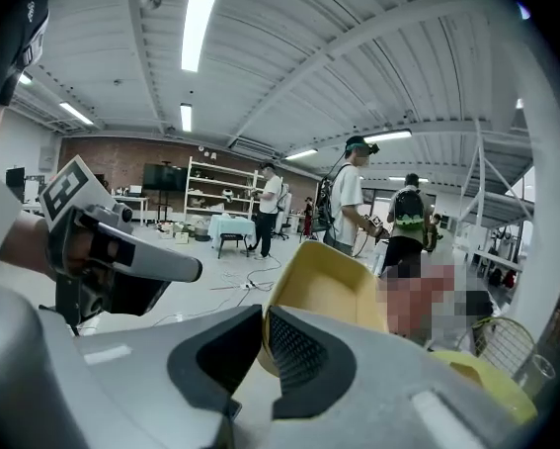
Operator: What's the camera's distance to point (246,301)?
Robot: The depth is 1.41 m.
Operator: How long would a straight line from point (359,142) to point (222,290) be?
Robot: 1.94 m
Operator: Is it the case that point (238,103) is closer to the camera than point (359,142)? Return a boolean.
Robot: False
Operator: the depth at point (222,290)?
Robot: It's 1.50 m away.
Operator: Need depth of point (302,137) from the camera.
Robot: Maybe 3.64 m.
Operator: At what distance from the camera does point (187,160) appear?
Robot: I'd say 3.88 m.
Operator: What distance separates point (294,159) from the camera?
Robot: Point (294,159) sits about 5.34 m away.
